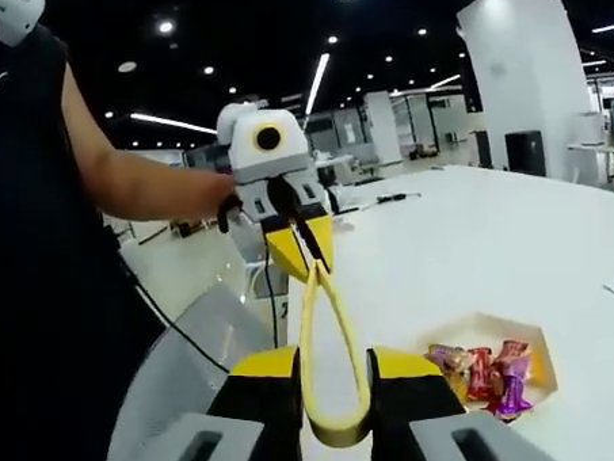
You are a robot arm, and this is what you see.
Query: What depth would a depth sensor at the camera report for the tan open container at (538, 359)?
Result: I'd estimate 0.24 metres.
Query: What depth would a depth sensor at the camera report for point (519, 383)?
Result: I'd estimate 0.21 metres.
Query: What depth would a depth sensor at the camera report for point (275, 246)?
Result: I'd estimate 0.21 metres.
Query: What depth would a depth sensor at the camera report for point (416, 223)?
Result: I'd estimate 0.91 metres.
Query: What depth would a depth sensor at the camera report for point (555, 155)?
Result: I'd estimate 1.93 metres.
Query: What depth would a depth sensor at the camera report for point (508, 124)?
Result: I'd estimate 2.40 metres.
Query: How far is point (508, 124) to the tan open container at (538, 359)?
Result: Roughly 3.17 metres.
